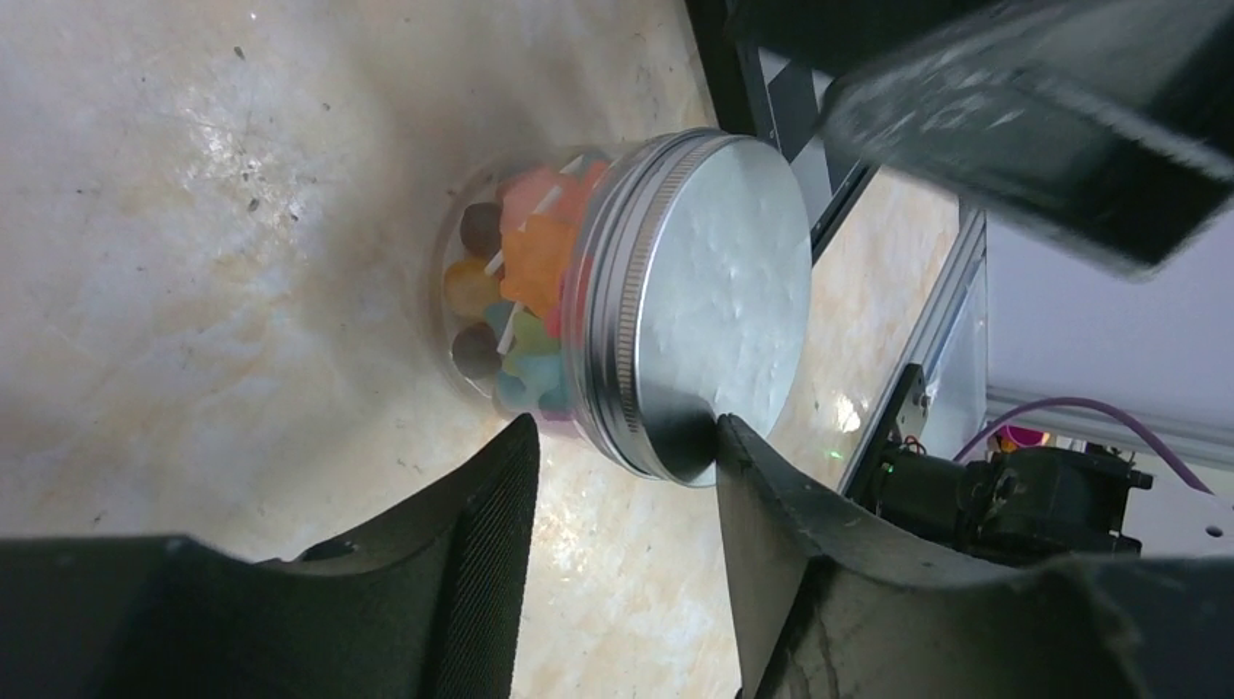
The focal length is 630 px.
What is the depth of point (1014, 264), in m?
0.636
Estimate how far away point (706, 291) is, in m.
0.136
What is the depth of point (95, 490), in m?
0.115
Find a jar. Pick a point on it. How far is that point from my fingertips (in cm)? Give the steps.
Where the fingertips would meet: at (627, 431), depth ≈ 14.9 cm
Jar: at (623, 290), depth ≈ 12.2 cm
Forward = object depth - fingertip depth = 12.2 - 14.9 = -2.7 cm
Right of the fingertips ≈ -0.1 cm
Down from the fingertips ≈ -3.1 cm
Straight-line distance = √(forward² + right² + down²) = √((-2.7)² + (-0.1)² + (-3.1)²) = 4.1 cm
